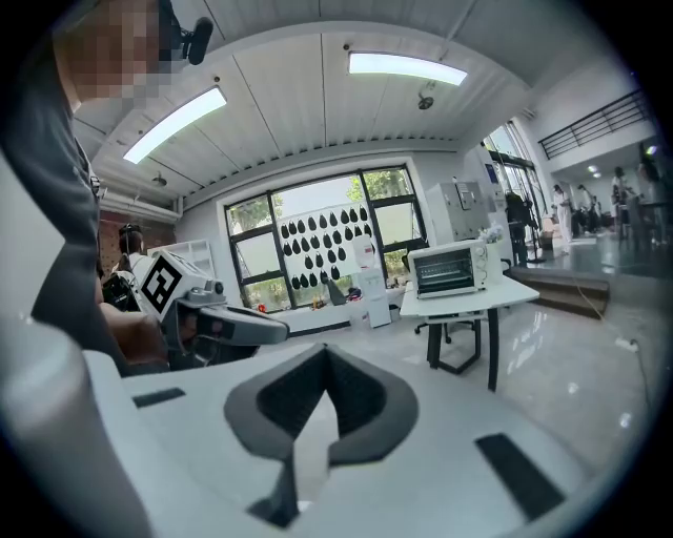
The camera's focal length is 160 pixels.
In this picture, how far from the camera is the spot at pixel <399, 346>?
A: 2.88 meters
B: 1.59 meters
B: 1.59 meters

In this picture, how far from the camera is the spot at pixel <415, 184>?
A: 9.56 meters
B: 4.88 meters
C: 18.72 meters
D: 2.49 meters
D: 2.49 meters

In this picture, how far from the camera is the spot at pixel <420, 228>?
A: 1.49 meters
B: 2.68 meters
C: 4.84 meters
B: 2.68 meters

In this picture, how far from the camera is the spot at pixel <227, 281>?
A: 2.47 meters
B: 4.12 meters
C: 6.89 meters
A: 2.47 meters

